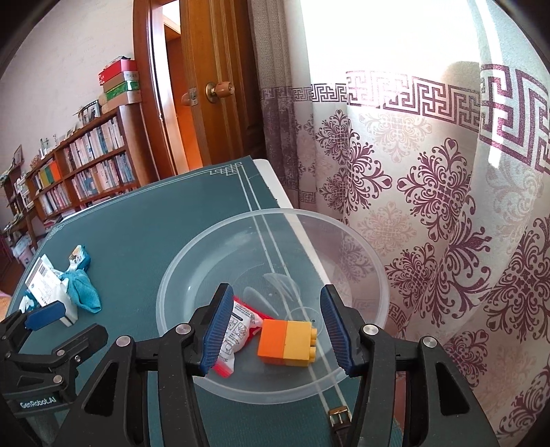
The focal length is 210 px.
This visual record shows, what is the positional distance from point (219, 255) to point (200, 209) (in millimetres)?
148

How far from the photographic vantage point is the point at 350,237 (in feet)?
0.740

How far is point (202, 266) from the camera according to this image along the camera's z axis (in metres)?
0.245

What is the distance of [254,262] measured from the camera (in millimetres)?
255

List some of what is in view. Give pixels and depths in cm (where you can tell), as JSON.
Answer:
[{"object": "watch strap buckle", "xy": [339, 413]}, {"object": "patterned curtain", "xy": [430, 193], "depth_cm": 22.9}, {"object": "clear plastic bowl", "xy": [344, 234]}]

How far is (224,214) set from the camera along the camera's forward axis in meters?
0.349

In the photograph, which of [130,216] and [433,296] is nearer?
[433,296]

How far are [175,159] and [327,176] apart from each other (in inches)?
47.97

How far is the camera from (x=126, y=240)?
325mm

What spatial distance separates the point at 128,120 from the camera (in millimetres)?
917

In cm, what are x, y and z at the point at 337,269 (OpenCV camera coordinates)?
(7.1, 4.2, 23.2)

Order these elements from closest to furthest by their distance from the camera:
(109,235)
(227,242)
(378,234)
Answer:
(227,242)
(378,234)
(109,235)

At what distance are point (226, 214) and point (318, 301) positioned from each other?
220 mm

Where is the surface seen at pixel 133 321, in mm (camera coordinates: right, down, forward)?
(-169, 106, 195)

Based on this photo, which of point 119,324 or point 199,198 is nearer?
point 119,324

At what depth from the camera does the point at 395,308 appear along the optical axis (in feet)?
1.204

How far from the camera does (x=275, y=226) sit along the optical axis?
281 millimetres

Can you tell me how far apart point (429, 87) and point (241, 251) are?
32.0 cm
